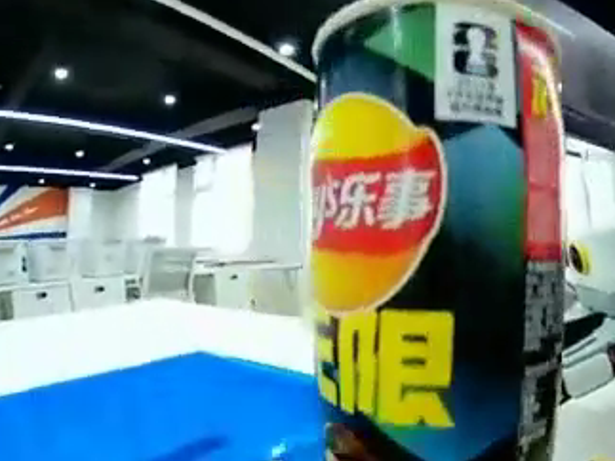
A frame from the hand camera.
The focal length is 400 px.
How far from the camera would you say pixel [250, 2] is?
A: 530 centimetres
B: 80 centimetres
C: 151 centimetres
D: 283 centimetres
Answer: D
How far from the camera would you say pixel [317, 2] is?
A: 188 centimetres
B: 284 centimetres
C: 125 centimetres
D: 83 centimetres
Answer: B
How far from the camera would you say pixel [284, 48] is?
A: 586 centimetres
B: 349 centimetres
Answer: B
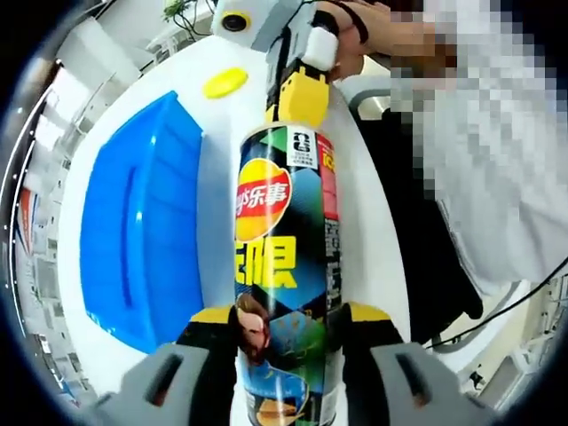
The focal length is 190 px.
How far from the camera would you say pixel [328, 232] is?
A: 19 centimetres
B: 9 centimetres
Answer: B
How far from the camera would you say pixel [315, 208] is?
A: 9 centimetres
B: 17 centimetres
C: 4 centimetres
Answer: A
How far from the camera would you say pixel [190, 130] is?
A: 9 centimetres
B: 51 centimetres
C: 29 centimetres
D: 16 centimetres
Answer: D
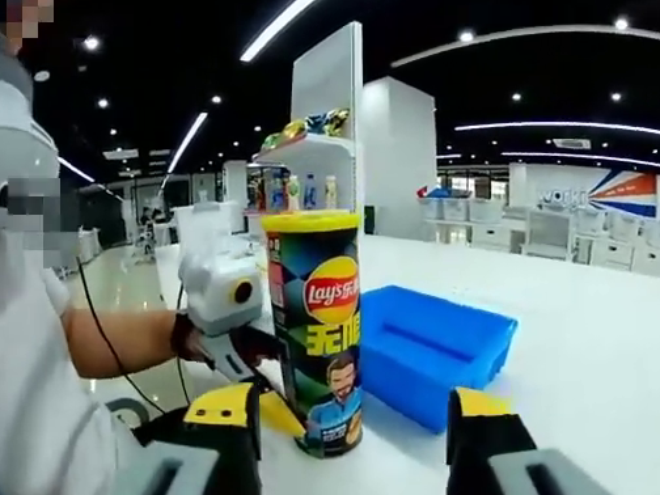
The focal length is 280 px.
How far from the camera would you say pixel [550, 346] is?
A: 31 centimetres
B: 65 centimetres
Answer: A
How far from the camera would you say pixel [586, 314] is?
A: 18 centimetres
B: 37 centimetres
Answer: B
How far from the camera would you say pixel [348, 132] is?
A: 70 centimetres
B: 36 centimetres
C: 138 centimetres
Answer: C
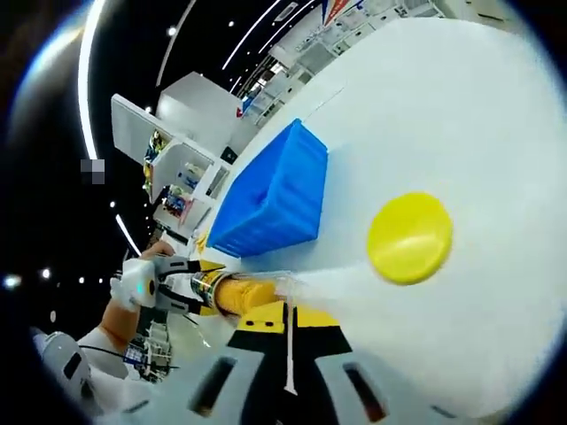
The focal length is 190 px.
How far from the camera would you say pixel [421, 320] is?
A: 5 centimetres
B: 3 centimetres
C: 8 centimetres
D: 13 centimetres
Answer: C
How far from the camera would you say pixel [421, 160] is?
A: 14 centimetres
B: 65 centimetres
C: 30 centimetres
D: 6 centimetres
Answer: A
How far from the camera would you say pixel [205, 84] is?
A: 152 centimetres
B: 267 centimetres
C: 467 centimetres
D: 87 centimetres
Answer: B
